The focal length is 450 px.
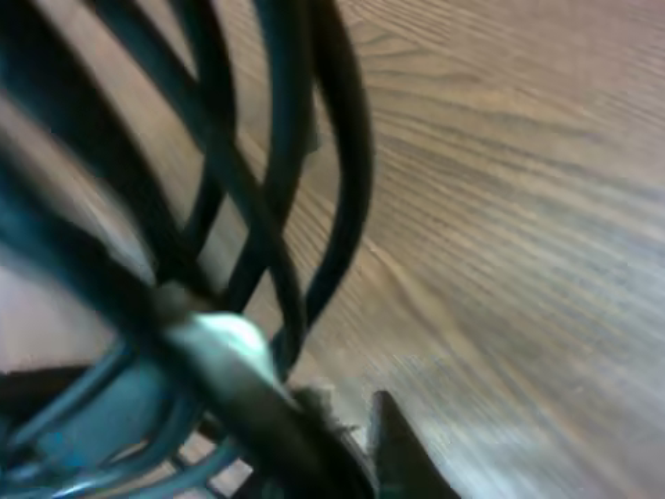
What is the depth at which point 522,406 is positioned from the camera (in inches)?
8.28

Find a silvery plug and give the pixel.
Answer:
[216,337]

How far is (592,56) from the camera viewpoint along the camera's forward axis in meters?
0.230

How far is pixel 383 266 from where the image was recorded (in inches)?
10.78

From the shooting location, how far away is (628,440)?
0.602 feet

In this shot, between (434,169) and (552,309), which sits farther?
(434,169)

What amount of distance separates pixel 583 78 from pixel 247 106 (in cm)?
26.2

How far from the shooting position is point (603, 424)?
0.623 feet

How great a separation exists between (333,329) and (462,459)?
0.105 metres

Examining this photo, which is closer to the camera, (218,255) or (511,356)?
(511,356)

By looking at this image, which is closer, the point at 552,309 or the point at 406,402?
the point at 552,309

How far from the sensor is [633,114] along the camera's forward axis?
0.212 metres

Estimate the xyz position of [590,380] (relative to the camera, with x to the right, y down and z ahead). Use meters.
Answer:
(0.117, 0.059, 0.196)

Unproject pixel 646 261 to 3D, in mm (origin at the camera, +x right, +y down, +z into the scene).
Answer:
(143, 5, 195)

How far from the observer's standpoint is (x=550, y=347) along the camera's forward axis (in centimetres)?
20.9

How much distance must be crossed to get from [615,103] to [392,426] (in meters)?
0.222

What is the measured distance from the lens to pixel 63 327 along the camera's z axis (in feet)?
1.558

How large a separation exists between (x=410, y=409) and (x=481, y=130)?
163 mm
